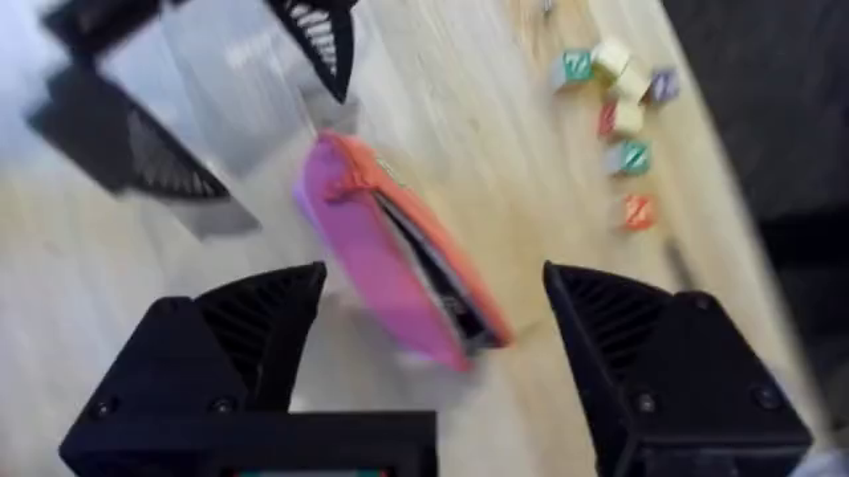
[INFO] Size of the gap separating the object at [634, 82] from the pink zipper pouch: 26 cm
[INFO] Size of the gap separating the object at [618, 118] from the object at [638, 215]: 6 cm
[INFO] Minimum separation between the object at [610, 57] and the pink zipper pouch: 27 cm
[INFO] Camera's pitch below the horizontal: 76°
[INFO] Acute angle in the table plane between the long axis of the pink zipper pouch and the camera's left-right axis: 48°
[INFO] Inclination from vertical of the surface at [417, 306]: 38°
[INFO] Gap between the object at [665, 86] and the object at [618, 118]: 2 cm
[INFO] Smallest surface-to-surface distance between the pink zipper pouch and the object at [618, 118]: 23 cm
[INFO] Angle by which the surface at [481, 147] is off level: 0°
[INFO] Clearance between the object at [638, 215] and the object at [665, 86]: 10 cm
